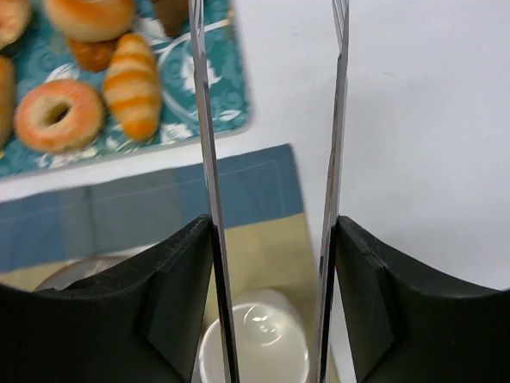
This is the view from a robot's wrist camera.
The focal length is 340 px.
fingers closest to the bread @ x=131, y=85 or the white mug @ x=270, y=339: The white mug
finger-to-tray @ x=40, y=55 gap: 43.1cm
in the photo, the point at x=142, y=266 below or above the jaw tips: Below
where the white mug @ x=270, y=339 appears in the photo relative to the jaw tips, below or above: Below
